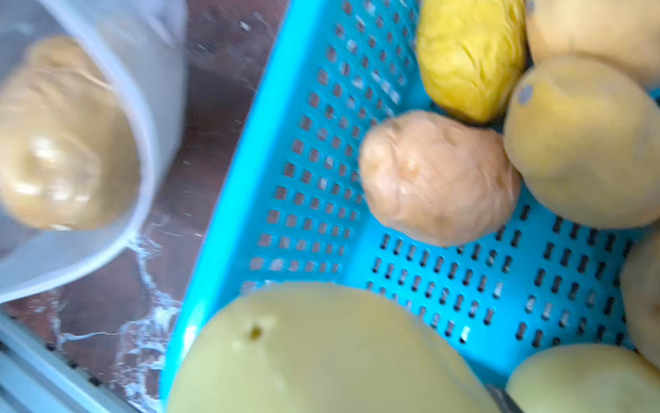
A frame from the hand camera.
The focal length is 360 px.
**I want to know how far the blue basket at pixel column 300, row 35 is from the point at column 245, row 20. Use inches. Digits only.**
6.5

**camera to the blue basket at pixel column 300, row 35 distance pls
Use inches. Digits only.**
5.9

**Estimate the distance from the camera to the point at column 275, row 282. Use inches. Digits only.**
7.1

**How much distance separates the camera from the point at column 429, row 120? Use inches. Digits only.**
7.0

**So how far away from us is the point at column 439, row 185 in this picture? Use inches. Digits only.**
6.7

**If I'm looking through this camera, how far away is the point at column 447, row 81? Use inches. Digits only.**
7.2

